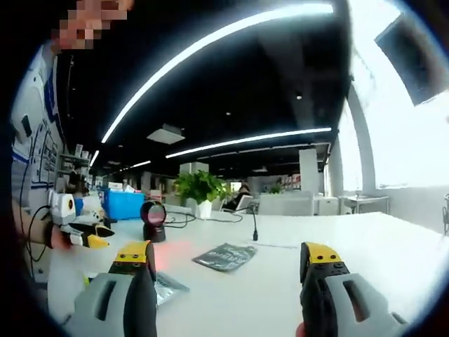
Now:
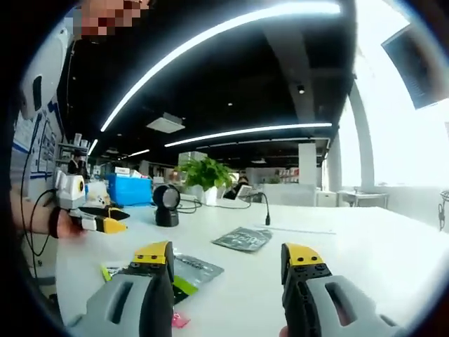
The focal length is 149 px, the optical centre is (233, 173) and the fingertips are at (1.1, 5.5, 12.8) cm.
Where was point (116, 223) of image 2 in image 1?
[99, 240]
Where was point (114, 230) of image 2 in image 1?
[97, 246]
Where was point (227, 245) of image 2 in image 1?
[206, 263]
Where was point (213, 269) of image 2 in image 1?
[179, 288]
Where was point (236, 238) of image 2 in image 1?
[218, 255]
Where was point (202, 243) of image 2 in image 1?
[183, 261]
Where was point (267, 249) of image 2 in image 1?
[248, 267]
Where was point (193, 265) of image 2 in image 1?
[162, 282]
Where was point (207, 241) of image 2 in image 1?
[188, 259]
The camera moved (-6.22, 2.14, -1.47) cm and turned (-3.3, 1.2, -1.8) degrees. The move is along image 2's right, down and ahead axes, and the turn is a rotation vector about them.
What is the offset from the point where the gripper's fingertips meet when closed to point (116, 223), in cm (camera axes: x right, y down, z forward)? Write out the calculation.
Match in image 1: (99, 240)
Lens distortion: too large to triangulate
Depth ≈ 20.2 cm
Right of the camera ≈ -21.8 cm
Down from the camera ≈ 9.4 cm
From the fingertips = (right, down, depth) − fingertips = (-21.8, 9.4, 20.2) − (1.1, 5.5, 12.8) = (-22.9, 3.9, 7.4) cm
Is that point where the fingertips would close? no
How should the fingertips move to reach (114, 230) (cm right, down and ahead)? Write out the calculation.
Match in image 1: (97, 246)
Lens distortion: too large to triangulate
Depth ≈ 19.4 cm
Right of the camera ≈ -22.3 cm
Down from the camera ≈ 10.7 cm
From the fingertips = (right, down, depth) − fingertips = (-22.3, 10.7, 19.4) − (1.1, 5.5, 12.8) = (-23.4, 5.2, 6.6) cm
Is that point where the fingertips would close? no
